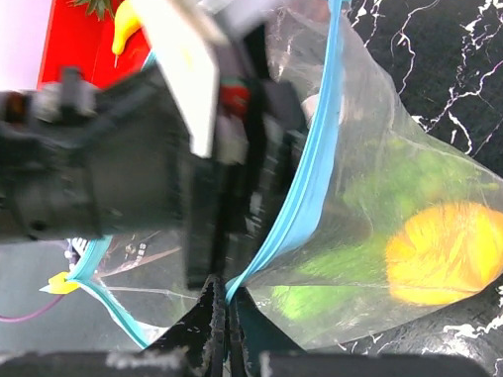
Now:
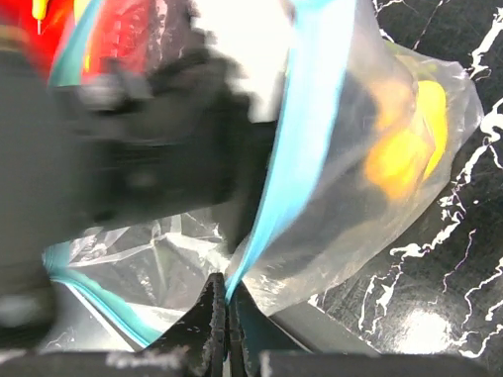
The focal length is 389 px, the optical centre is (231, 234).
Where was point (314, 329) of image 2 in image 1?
out of view
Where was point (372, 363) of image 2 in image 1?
on the gripper
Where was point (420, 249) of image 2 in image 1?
[474, 331]
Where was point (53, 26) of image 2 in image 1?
[128, 60]
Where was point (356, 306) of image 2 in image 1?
hidden
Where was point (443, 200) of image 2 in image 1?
[501, 288]
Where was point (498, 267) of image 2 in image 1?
out of view
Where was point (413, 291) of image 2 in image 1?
hidden
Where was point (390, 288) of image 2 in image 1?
hidden
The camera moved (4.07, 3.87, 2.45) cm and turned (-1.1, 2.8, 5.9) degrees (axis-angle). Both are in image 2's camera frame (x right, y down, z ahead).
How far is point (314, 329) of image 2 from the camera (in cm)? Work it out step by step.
Match in image 1: out of view, so can't triangulate
Estimated depth ≈ 32.3 cm
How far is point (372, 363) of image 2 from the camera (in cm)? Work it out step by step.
Match in image 1: it moves with the camera, so can't triangulate
Estimated depth ≈ 3.4 cm
